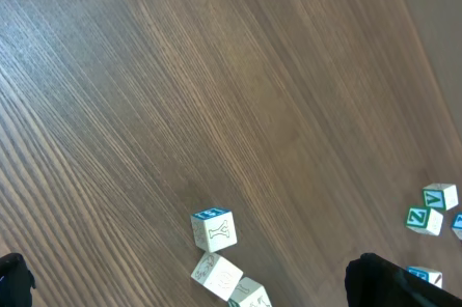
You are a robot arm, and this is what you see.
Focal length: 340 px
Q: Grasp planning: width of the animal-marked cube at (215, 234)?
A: About 3.7 centimetres.
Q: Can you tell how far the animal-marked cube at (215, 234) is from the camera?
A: About 29.8 centimetres.
